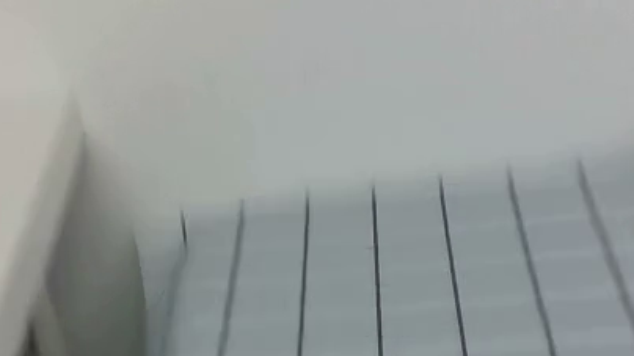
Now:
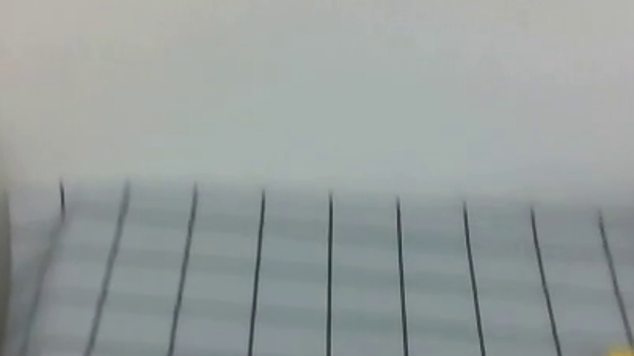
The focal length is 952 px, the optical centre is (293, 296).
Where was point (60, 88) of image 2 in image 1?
[166, 122]
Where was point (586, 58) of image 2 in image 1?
out of view
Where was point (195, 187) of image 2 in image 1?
[307, 196]
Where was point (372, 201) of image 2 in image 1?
[481, 176]
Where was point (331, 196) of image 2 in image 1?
[441, 177]
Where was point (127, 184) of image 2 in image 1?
[242, 205]
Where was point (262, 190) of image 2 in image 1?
[372, 186]
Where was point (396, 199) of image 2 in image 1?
[505, 170]
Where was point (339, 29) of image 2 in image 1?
[415, 4]
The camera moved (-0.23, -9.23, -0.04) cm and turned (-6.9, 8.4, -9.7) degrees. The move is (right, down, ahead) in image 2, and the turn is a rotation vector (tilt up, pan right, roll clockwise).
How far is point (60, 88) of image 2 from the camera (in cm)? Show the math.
In image 1: (166, 122)
Lens distortion: small
Corrected for the turn = (166, 122) rotated by (6.9, -8.4, 9.7) degrees = (58, -39)
Parallax in y = -39 − 88 = -127 px
Pixels from centre = -39 − 296 = -335 px
Depth = (focal length × move down − pixels from centre × move ahead) ÷ parallax = (952 × (-9.23) − (-335) × (-0.04)) ÷ (-127) = (-8786.96 − 13.4) ÷ (-127) = -8800.36 ÷ (-127) = 69.3 cm
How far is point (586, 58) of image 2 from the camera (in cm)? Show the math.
In image 1: out of view, so can't triangulate
Depth ≈ 66.0 cm
